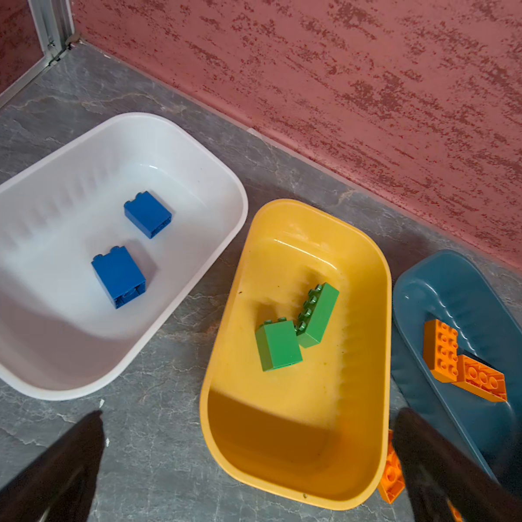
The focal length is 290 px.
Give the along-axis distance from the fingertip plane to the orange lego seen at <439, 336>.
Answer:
Estimated 0.221 m.
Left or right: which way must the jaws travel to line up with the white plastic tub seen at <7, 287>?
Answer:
Left for the white plastic tub.
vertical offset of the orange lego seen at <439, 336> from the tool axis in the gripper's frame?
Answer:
For the arm to point straight at the orange lego seen at <439, 336>, its up/down shift in the gripper's own frame is 0.155 m down.
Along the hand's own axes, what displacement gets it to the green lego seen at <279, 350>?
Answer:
Using the gripper's own axes, the move from the fingertips to the green lego seen at <279, 350> is 0.032 m to the right, 0.112 m down and 0.153 m forward.
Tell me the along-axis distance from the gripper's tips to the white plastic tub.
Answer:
Around 0.164 m forward.
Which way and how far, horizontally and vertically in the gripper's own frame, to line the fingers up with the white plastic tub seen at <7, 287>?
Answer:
Move 0.213 m to the left and 0.051 m down.
